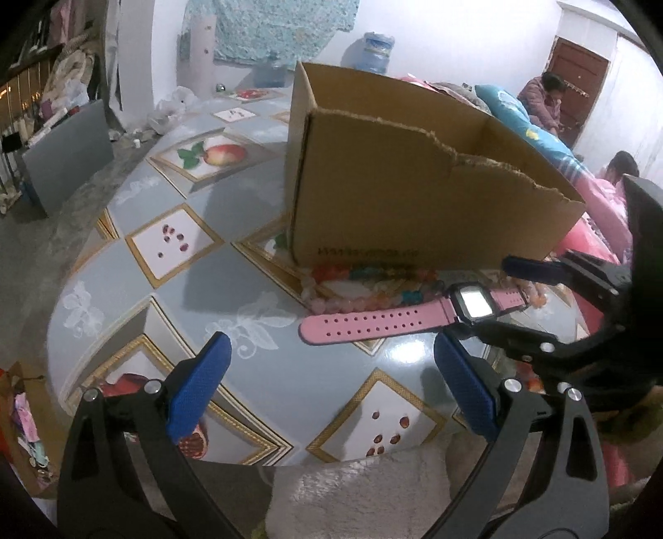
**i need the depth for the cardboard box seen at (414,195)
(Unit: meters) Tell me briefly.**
Roughly 0.139 m from the viewpoint.

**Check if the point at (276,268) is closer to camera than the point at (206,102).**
yes

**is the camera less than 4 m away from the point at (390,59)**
yes

